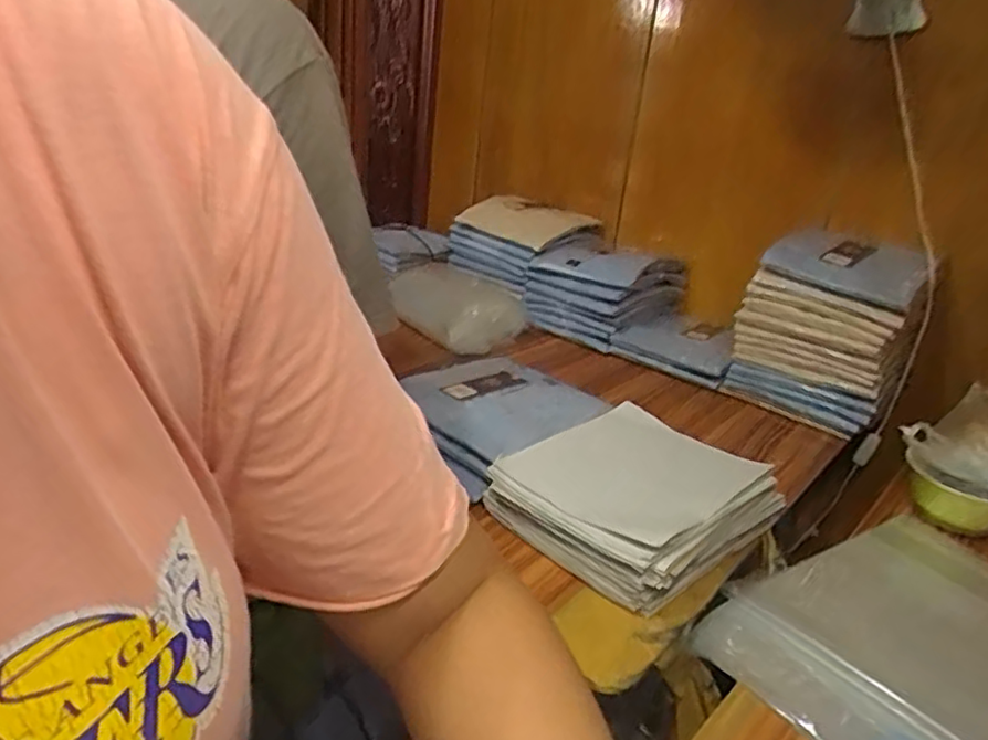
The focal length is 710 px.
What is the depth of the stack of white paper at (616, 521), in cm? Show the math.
Opposite edges: (500, 457), (687, 588)
True size ≈ 24.8 cm
Apparent size = √((687 − 500)² + (588 − 457)²) = 228 px
Depth = focal length × true size / apparent size = 710 × 24.8 / 228 = 77.2 cm
